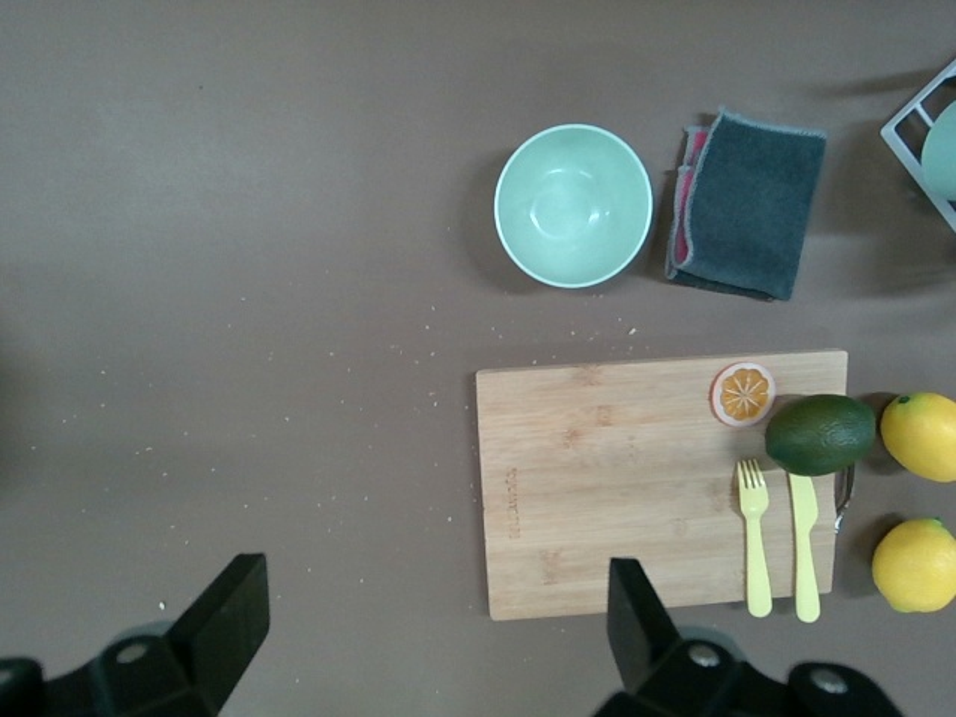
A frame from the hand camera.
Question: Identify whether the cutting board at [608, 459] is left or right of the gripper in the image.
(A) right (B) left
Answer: A

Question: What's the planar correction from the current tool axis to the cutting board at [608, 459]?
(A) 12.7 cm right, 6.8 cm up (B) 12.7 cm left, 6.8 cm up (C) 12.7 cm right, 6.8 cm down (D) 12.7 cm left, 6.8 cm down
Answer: C

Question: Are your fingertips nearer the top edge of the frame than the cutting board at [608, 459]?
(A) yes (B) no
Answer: B

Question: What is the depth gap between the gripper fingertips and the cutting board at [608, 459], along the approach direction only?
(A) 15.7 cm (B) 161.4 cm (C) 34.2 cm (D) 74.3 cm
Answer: C

